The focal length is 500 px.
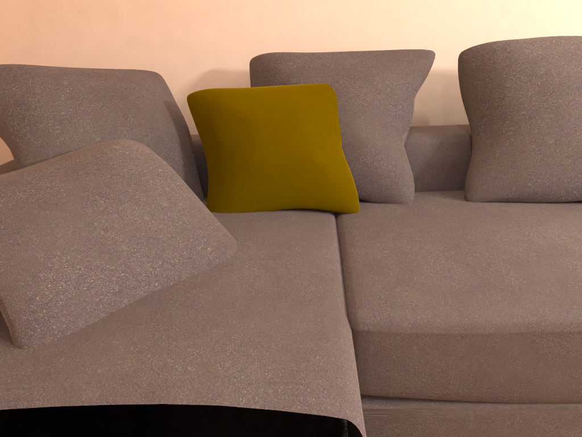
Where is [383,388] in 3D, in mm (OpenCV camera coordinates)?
(224, 411, 1220)

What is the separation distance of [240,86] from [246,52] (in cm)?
16

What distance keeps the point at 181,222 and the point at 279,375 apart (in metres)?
0.55

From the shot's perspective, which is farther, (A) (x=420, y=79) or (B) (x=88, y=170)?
(A) (x=420, y=79)

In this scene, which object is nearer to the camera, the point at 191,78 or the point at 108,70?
the point at 108,70

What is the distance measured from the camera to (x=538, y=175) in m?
1.75

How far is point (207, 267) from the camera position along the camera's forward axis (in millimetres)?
1347

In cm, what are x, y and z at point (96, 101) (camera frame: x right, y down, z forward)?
(-66, -40, 172)

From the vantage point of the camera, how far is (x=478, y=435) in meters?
1.26

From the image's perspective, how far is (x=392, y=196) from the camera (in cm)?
187

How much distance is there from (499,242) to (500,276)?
190 mm

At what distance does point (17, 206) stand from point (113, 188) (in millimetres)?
224

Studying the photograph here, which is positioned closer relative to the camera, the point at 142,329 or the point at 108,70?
the point at 142,329

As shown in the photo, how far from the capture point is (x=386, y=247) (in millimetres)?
1486

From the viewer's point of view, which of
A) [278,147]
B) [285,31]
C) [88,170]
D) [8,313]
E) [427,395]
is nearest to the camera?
[8,313]

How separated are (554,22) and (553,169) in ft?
2.99

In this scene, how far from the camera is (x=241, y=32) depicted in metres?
2.32

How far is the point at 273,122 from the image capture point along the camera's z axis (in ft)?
5.82

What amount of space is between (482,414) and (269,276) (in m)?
0.63

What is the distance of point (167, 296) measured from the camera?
47.8 inches

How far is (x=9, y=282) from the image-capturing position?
3.48 ft

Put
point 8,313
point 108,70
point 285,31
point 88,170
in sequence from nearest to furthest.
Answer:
point 8,313 < point 88,170 < point 108,70 < point 285,31

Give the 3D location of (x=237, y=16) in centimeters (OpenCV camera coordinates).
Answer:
(-24, -92, 230)
